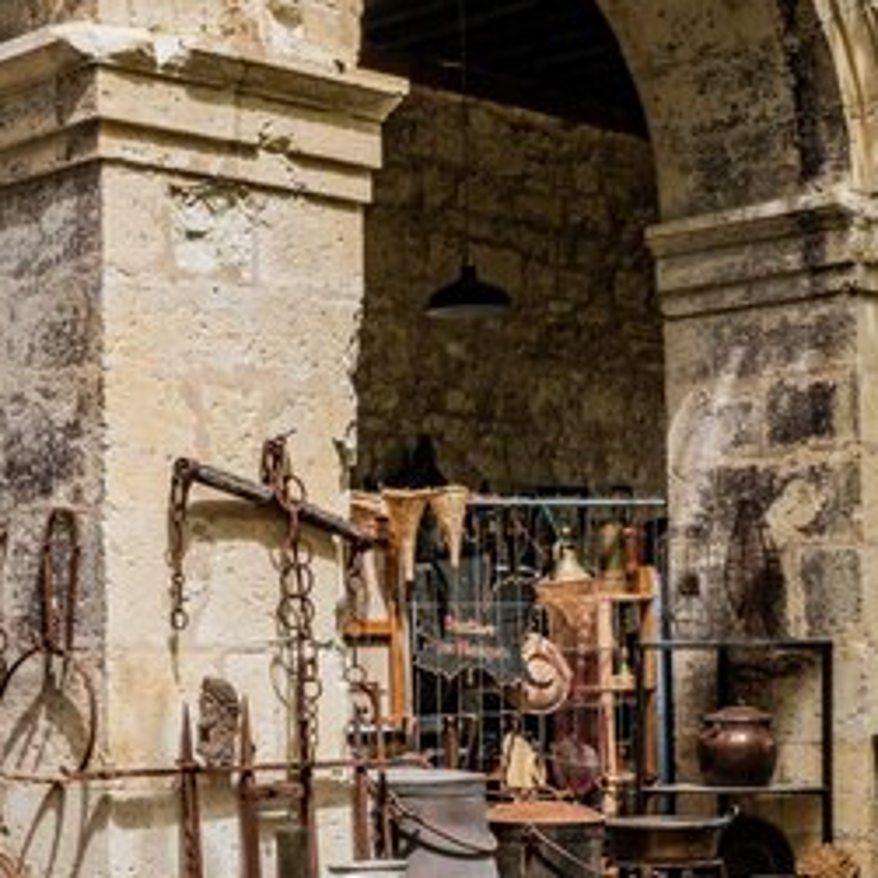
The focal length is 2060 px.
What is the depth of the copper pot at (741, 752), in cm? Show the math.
Endpoints: (737, 705), (737, 788)
True size: about 26.0 cm
Apparent size = 788 - 705 = 83 px
Distance from the camera = focal length * true size / apparent size = 2060 * 26.0 / 83 = 645.3 cm
